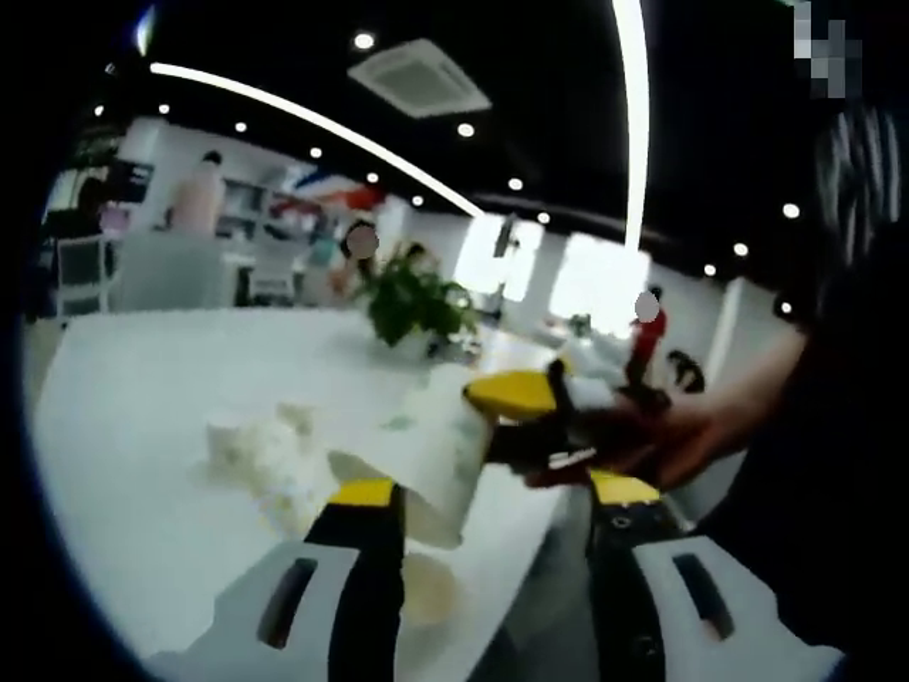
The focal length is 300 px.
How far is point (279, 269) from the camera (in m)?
2.313
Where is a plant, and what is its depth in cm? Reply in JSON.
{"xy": [412, 299], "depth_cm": 79.2}
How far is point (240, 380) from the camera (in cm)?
46.7
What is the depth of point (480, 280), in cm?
560.4
